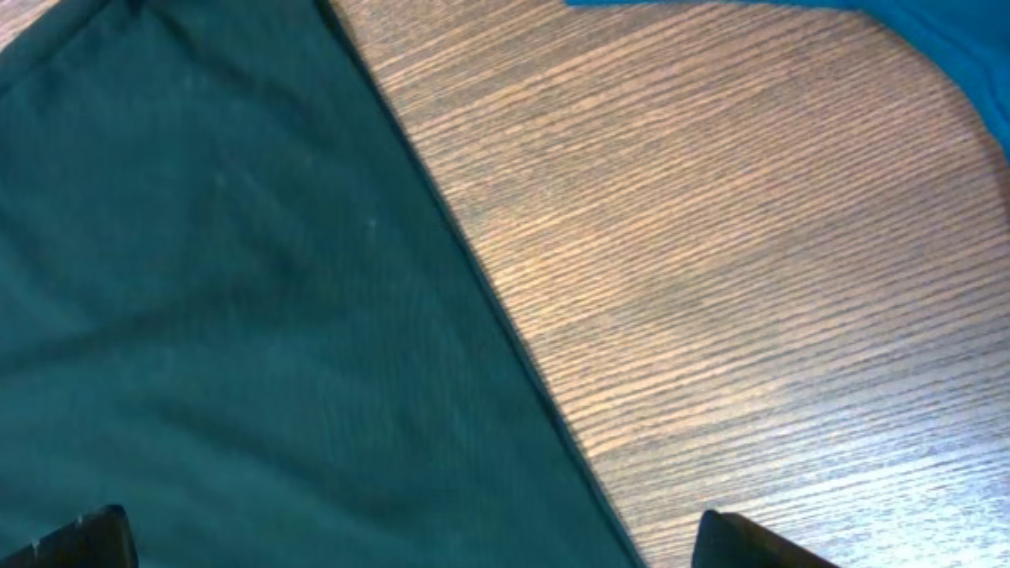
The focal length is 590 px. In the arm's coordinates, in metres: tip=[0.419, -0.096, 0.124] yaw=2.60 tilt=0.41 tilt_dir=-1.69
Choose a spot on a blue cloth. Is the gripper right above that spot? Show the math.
Blue cloth: at (967, 33)
Going straight down, the gripper lands at: (489, 392)
Error right in the picture ~ 0.148 m
Error up in the picture ~ 0.119 m
Picture right, in the arm's axes = (cos(yaw), sin(yaw)) = (cos(2.60), sin(2.60)) = (-0.857, 0.516)
Picture up, in the arm's axes = (-sin(yaw), cos(yaw)) = (-0.516, -0.857)
Move = error right * picture right + error up * picture up = 0.148 * (-0.857, 0.516) + 0.119 * (-0.516, -0.857) = (-0.188, -0.026) m
New position = tip + move = (0.419, -0.096) + (-0.188, -0.026) = (0.231, -0.122) m
Length of the move = sqrt((-0.188)**2 + (-0.026)**2) = 0.190 m
Lined up (within 0.02 m)? 0.190 >= 0.02, so no
